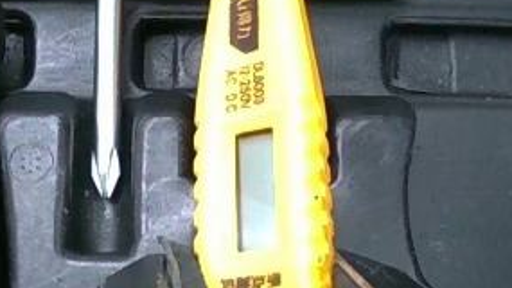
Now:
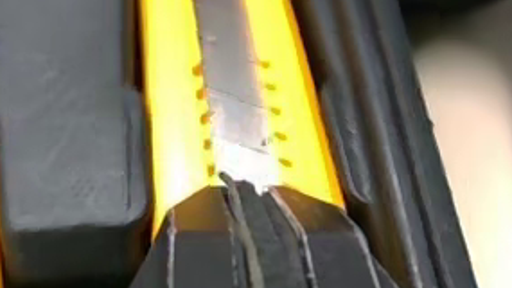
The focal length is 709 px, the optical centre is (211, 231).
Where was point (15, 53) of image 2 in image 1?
out of view
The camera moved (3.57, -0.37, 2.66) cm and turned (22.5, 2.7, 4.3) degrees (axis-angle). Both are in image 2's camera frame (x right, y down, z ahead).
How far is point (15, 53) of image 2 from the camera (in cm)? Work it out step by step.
Same point in image 1: out of view, so can't triangulate
Estimated depth ≈ 11.5 cm
